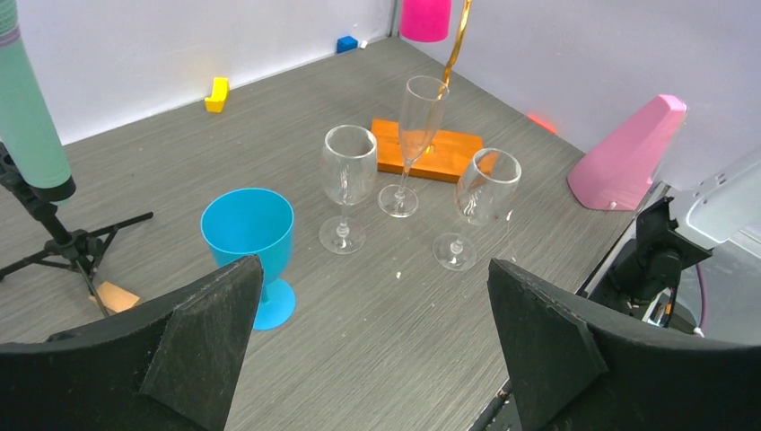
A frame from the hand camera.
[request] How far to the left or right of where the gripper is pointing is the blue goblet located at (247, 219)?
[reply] left: 0.139 m
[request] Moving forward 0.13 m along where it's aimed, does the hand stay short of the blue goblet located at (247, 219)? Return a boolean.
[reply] true
